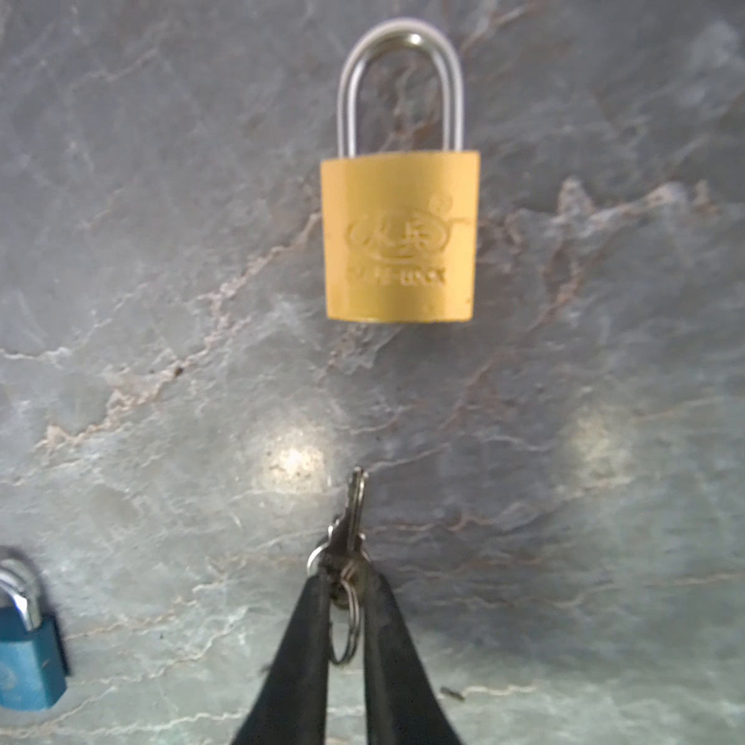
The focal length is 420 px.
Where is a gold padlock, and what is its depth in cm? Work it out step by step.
Pixel: (398, 200)
Opposite edges: (321, 170), (478, 170)
Size in the image = 478 − 321 = 157 px
Physical size ≈ 2.4 cm
Depth = focal length × physical size ÷ size in the image = 420 × 2.4 ÷ 157 = 6.4 cm
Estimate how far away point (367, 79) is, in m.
0.07
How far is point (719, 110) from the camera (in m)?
0.06
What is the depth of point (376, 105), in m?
0.07
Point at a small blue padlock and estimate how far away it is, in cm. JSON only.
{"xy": [13, 634], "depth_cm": 12.1}
